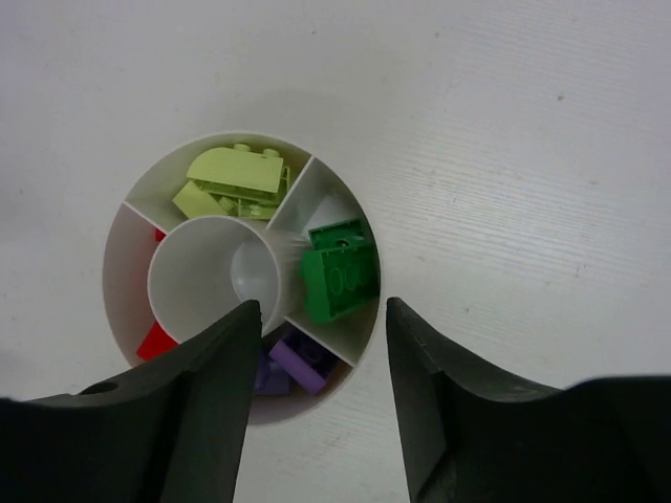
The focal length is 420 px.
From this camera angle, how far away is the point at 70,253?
323 millimetres

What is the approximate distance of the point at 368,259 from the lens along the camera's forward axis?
0.691 ft

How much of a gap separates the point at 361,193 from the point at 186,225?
140 mm

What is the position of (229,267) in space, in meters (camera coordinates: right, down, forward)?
(-0.069, 0.008, 0.263)

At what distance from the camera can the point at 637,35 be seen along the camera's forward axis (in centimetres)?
26.5

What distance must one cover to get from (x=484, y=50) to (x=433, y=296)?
170 millimetres

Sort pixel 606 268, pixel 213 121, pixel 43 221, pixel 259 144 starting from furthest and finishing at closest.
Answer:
1. pixel 43 221
2. pixel 213 121
3. pixel 606 268
4. pixel 259 144

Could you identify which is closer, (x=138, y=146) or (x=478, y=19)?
(x=478, y=19)

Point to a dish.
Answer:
[115, 239]

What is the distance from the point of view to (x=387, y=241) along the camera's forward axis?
0.29 meters

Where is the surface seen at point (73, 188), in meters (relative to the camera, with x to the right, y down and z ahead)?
(-0.207, -0.052, 0.322)

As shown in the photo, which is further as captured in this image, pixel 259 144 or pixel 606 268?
pixel 606 268

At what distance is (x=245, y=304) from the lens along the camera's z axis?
13.7 cm

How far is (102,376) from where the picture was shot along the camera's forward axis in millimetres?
321

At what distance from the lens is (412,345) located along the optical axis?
0.10 metres

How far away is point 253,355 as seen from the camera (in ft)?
0.43

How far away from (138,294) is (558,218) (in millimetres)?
266

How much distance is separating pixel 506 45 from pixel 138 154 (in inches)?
10.85
